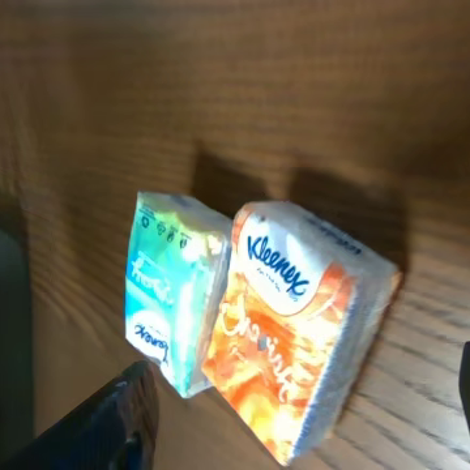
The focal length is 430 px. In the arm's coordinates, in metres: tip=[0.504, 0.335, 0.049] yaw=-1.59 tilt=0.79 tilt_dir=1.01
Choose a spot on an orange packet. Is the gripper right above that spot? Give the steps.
Orange packet: at (313, 282)
Where the gripper would land: (411, 334)
Error right in the image: about -0.016 m
Error up in the image: about 0.019 m
Image right, in the arm's axes = (cos(yaw), sin(yaw)) = (cos(-1.59), sin(-1.59)) = (-0.019, -1.000)
Image up, in the arm's axes = (-sin(yaw), cos(yaw)) = (1.000, -0.019)
Move = error right * image right + error up * image up = -0.016 * (-0.019, -1.000) + 0.019 * (1.000, -0.019) = (0.019, 0.016) m
Target = tip + move = (0.504, 0.335) + (0.019, 0.016) = (0.523, 0.351) m
Length of the move = sqrt(0.019^2 + 0.016^2) = 0.025 m
Lined up (within 0.02 m)? 0.025 >= 0.02, so no
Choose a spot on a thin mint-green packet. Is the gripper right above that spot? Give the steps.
Thin mint-green packet: at (179, 240)
Where the gripper would land: (411, 334)
Error right in the image: about -0.080 m
Error up in the image: about 0.027 m
Image right, in the arm's axes = (cos(yaw), sin(yaw)) = (cos(-1.59), sin(-1.59)) = (-0.019, -1.000)
Image up, in the arm's axes = (-sin(yaw), cos(yaw)) = (1.000, -0.019)
Move = error right * image right + error up * image up = -0.080 * (-0.019, -1.000) + 0.027 * (1.000, -0.019) = (0.029, 0.079) m
Target = tip + move = (0.504, 0.335) + (0.029, 0.079) = (0.533, 0.414) m
Length of the move = sqrt(0.029^2 + 0.079^2) = 0.084 m
Lined up (within 0.02 m)? 0.084 >= 0.02, so no
